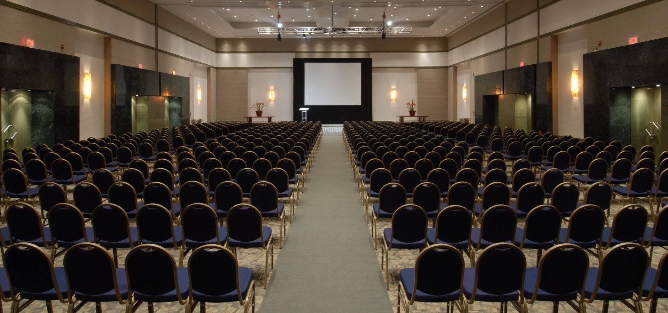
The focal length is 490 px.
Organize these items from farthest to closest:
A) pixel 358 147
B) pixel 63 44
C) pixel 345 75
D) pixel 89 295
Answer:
1. pixel 345 75
2. pixel 63 44
3. pixel 358 147
4. pixel 89 295

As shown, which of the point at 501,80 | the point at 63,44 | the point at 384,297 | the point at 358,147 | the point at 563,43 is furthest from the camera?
the point at 501,80

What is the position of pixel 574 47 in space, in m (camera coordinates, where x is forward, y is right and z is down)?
(17.52, 8.59, -3.90)

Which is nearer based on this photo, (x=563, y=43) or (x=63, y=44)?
(x=63, y=44)

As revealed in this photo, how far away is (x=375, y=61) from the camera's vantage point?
3250 centimetres

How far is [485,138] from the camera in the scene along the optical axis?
13.7 metres

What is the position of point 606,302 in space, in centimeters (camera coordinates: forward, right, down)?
(364, 202, 108)

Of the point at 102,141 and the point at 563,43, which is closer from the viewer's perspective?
the point at 102,141

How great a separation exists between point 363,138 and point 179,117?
522 inches

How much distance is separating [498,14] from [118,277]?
75.6 feet

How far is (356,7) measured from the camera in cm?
2261

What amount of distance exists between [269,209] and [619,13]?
517 inches

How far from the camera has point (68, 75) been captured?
49.3 feet

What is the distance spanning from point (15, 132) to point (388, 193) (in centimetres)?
1171

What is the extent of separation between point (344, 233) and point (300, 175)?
537cm

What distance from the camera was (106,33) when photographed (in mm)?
17594

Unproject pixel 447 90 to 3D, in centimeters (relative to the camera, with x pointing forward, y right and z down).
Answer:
(3284, 760, -441)

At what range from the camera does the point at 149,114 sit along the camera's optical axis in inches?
860

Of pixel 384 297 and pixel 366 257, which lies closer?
pixel 384 297

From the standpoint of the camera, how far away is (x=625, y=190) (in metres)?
7.45

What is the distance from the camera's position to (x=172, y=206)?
5992 millimetres

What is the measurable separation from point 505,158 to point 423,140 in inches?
88.1

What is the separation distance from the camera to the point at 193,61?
27406mm
